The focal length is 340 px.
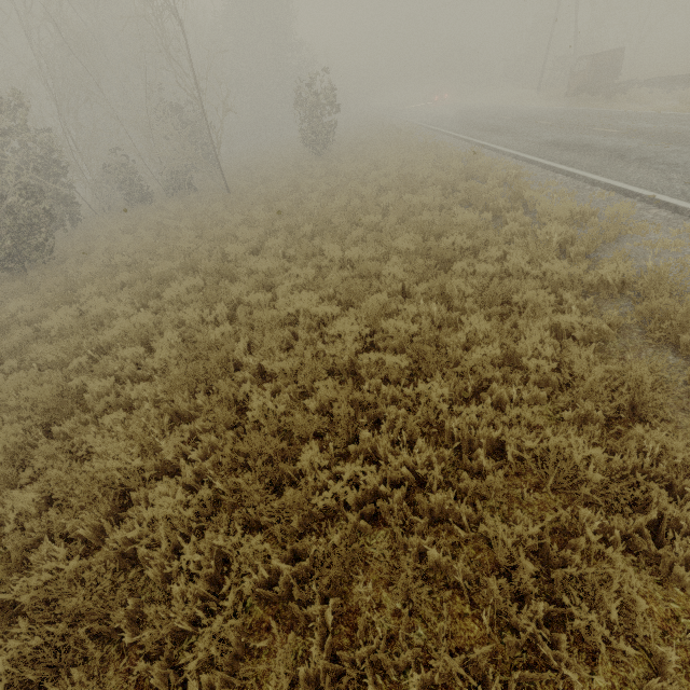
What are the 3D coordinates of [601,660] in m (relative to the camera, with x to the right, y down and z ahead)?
(1.89, 2.33, 2.55)

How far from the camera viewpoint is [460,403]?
4629 mm

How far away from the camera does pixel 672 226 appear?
720cm

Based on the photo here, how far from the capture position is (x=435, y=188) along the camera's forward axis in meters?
11.9

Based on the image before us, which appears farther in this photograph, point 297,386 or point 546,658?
point 297,386

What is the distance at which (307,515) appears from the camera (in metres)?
3.74

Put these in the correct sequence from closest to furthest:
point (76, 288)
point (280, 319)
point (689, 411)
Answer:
point (689, 411), point (280, 319), point (76, 288)

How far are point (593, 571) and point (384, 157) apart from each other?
20.0 meters

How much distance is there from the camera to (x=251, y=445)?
4.34 meters

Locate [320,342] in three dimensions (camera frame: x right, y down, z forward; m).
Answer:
(-0.42, -0.05, 6.02)

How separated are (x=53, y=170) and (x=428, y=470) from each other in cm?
2011

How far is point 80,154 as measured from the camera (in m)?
19.2

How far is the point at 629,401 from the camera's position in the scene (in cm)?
396

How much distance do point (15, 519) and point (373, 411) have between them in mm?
4841

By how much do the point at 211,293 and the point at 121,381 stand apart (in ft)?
8.38

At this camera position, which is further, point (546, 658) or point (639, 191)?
point (639, 191)

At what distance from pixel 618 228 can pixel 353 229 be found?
21.2ft

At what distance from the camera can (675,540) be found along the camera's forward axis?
9.33 ft

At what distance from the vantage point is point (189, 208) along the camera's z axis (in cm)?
1783

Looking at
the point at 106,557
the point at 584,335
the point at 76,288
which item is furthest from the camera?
the point at 76,288

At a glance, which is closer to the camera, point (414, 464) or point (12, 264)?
point (414, 464)

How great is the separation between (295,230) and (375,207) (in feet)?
9.07

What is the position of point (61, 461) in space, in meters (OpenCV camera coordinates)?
(-4.22, 1.75, 5.15)
